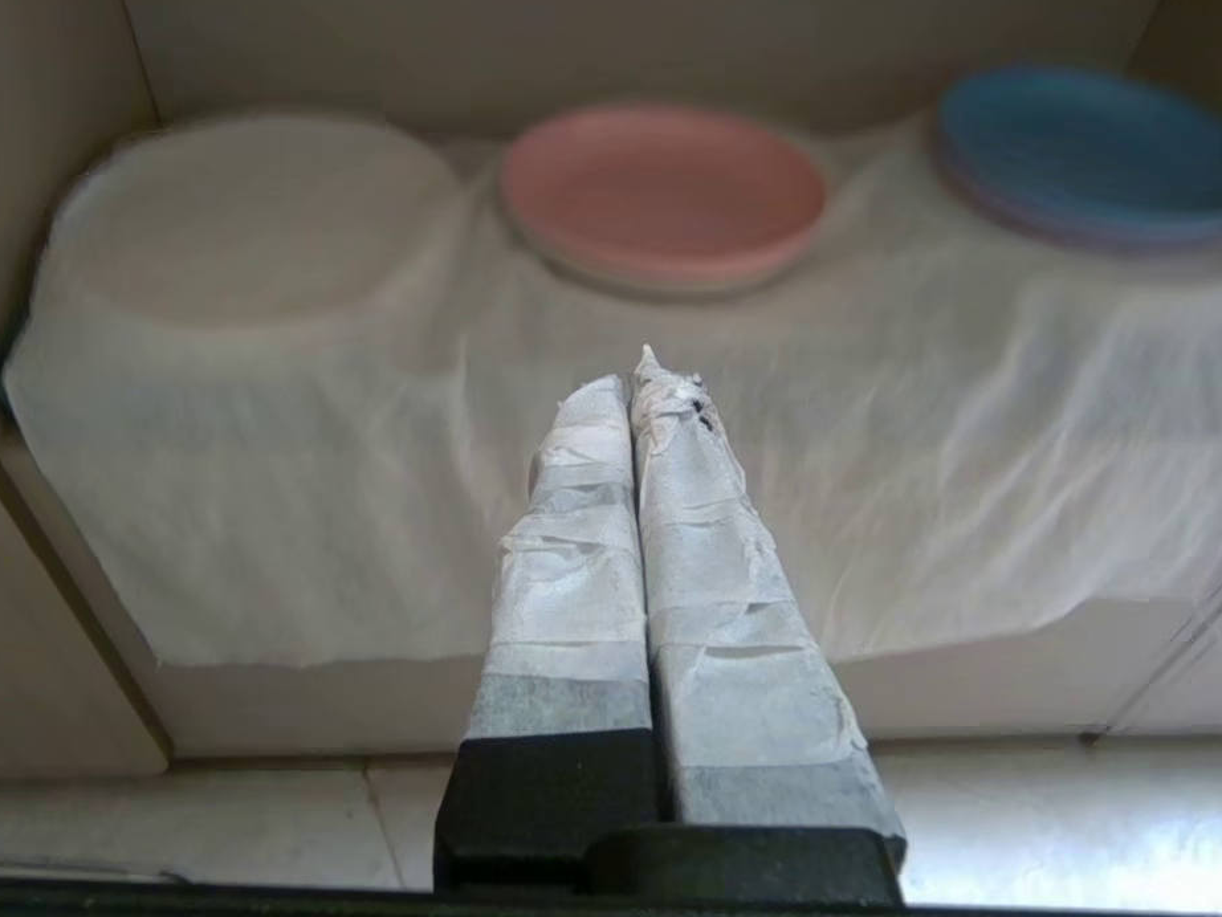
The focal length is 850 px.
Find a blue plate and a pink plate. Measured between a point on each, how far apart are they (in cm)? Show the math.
Blue plate: at (1088, 146), depth ≈ 56.4 cm
Pink plate: at (664, 196), depth ≈ 52.8 cm
Offset across the image ≈ 29.3 cm
Depth offset = 56.4 - 52.8 = 3.6 cm
Distance = √(offset across the image² + depth offset²) = √(29.3² + 3.6²) = 29.5 cm
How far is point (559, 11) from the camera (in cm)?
62.2
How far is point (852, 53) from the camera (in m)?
0.651
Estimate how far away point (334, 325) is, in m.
0.444
